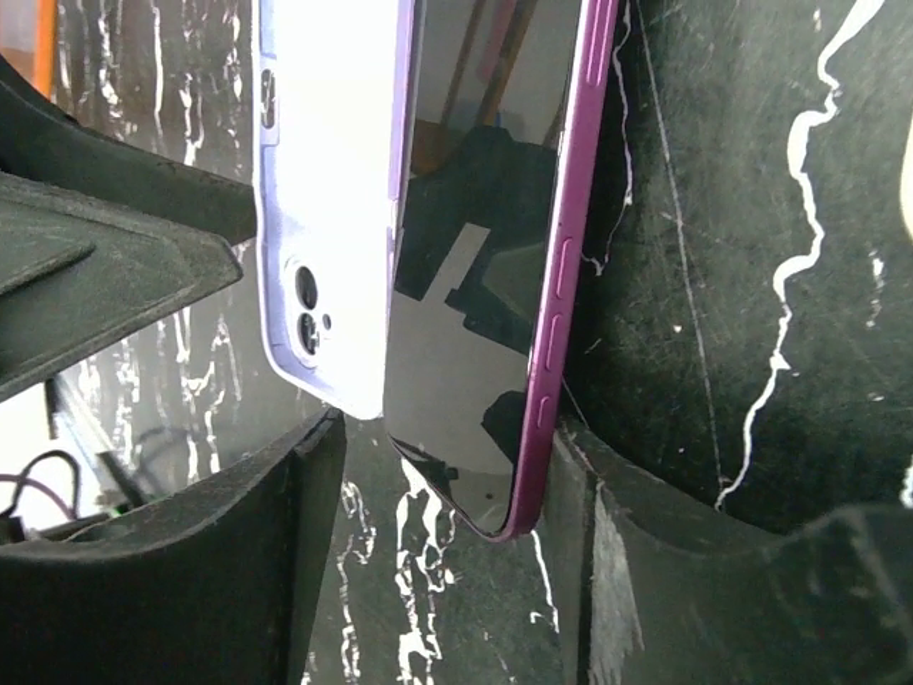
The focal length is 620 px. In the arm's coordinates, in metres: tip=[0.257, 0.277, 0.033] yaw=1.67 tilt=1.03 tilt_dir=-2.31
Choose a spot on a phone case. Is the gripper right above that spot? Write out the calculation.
Phone case: pixel (330, 96)
Where the gripper would land: (450, 418)
Gap right in the picture ≈ -0.072 m
Gap up in the picture ≈ 0.088 m
Picture right, in the arm's axes = (cos(yaw), sin(yaw)) = (cos(1.67), sin(1.67)) = (-0.099, 0.995)
Picture up, in the arm's axes = (-sin(yaw), cos(yaw)) = (-0.995, -0.099)
Move = gap right · picture right + gap up · picture up = -0.072 · (-0.099, 0.995) + 0.088 · (-0.995, -0.099) = (-0.080, -0.080) m
New position = tip + move = (0.257, 0.277) + (-0.080, -0.080) = (0.177, 0.197) m
Distance to move = √((-0.080)² + (-0.080)²) = 0.113 m
Lined up (within 0.02 m)? 0.113 ≥ 0.02, so no
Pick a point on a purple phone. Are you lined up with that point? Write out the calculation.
Purple phone: pixel (509, 67)
Where the gripper would land: (450, 418)
Gap right in the picture ≈ 0.020 m
Gap up in the picture ≈ 0.076 m
Picture right, in the arm's axes = (cos(yaw), sin(yaw)) = (cos(1.67), sin(1.67)) = (-0.099, 0.995)
Picture up, in the arm's axes = (-sin(yaw), cos(yaw)) = (-0.995, -0.099)
Move = gap right · picture right + gap up · picture up = 0.020 · (-0.099, 0.995) + 0.076 · (-0.995, -0.099) = (-0.078, 0.012) m
New position = tip + move = (0.257, 0.277) + (-0.078, 0.012) = (0.179, 0.289) m
Distance to move = √((-0.078)² + 0.012²) = 0.079 m
Lined up (within 0.02 m)? 0.079 ≥ 0.02, so no
